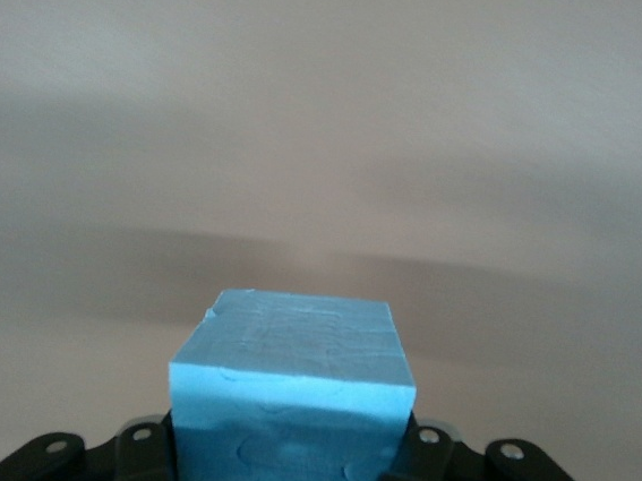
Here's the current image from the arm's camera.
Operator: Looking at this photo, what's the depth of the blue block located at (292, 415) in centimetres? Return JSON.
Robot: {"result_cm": 11.5}
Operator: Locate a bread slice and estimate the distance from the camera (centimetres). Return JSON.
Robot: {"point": null, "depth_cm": null}
